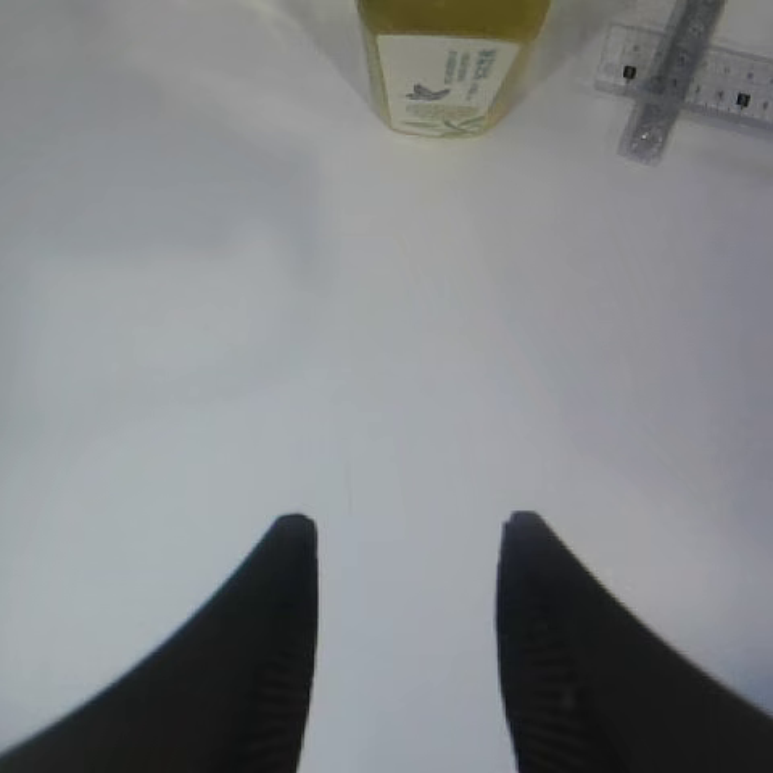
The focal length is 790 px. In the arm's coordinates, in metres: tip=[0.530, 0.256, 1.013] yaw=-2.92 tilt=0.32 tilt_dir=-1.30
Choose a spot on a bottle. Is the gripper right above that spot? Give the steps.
Bottle: at (453, 66)
Where the gripper would land: (408, 404)
Gap right in the picture ≈ 0.014 m
Gap up in the picture ≈ 0.121 m
Picture right, in the arm's axes = (cos(yaw), sin(yaw)) = (cos(-2.92), sin(-2.92)) = (-0.976, -0.220)
Picture up, in the arm's axes = (-sin(yaw), cos(yaw)) = (0.220, -0.976)
Move = gap right · picture right + gap up · picture up = 0.014 · (-0.976, -0.220) + 0.121 · (0.220, -0.976) = (0.013, -0.121) m
Goal = tip + move = (0.530, 0.256) + (0.013, -0.121) = (0.543, 0.135) m
Length of the move = √(0.013² + (-0.121)²) = 0.122 m
Lined up (within 0.02 m)? 0.122 ≥ 0.02, so no
